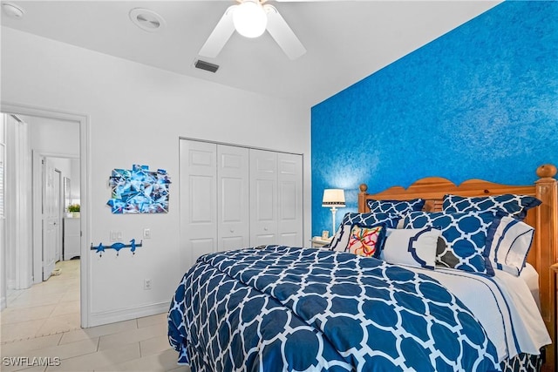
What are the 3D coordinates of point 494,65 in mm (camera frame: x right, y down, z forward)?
(1763, -983, 2373)

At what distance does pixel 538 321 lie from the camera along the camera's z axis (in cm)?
172

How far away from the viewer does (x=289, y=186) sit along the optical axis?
4398 millimetres

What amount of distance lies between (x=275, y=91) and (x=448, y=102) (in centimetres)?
219

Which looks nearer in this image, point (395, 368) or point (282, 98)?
point (395, 368)

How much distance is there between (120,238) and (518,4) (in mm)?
4100

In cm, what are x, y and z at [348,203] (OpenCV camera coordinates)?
(91, 23, 383)

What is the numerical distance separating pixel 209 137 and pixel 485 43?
2.94m

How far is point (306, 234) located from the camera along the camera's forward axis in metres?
4.52

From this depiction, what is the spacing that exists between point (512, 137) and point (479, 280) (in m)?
1.29

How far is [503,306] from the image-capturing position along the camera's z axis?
158 cm

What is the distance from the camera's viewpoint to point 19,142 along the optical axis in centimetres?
403

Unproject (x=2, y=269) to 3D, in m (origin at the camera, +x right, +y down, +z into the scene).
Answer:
(-3.20, 0.97, 3.36)

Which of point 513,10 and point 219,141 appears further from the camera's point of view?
point 219,141

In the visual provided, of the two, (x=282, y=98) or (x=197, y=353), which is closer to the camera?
(x=197, y=353)

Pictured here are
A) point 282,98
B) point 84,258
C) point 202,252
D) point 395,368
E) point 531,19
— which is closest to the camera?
point 395,368

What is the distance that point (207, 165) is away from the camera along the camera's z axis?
3680 mm

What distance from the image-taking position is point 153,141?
3291mm

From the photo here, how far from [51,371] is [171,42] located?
2.89 m

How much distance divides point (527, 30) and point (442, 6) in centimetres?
64

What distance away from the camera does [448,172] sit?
8.74 ft

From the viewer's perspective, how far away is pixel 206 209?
365 cm

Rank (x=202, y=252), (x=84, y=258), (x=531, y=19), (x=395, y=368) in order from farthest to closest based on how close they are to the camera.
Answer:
(x=202, y=252) > (x=84, y=258) > (x=531, y=19) > (x=395, y=368)
